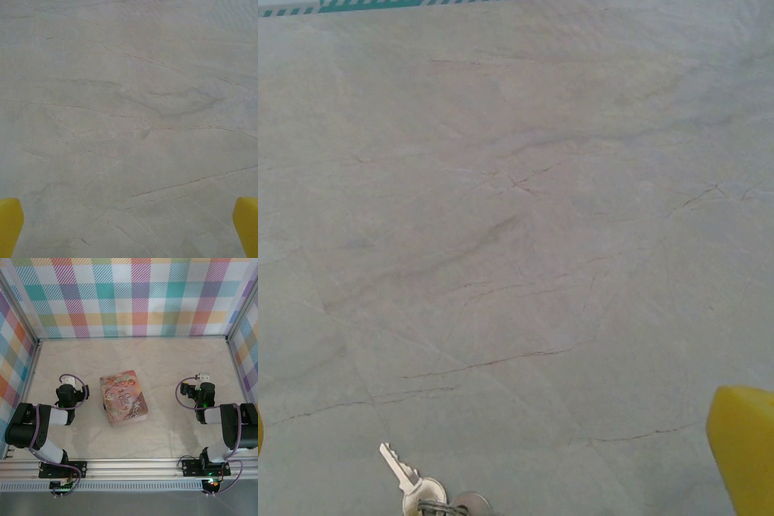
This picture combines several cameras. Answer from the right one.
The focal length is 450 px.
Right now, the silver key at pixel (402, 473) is 0.069 meters from the gripper tips.
